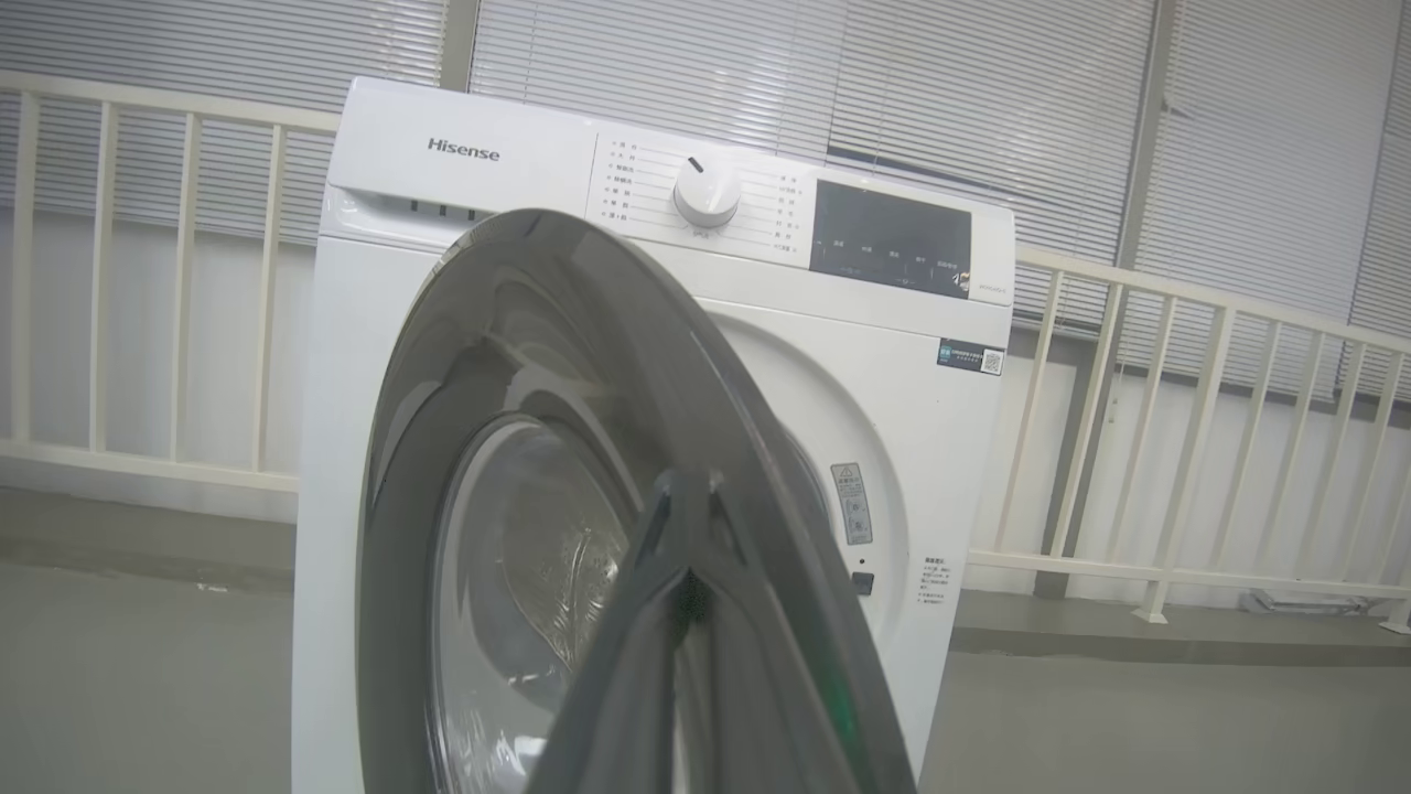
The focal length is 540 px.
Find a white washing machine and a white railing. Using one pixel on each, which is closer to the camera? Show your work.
White washing machine: pixel (869, 329), depth ~ 48.1 cm
White railing: pixel (115, 97), depth ~ 107.7 cm
Compare the depths: 48.1 < 107.7
Answer: white washing machine
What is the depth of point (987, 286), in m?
0.494
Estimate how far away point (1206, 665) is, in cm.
141.4
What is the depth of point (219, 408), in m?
1.270
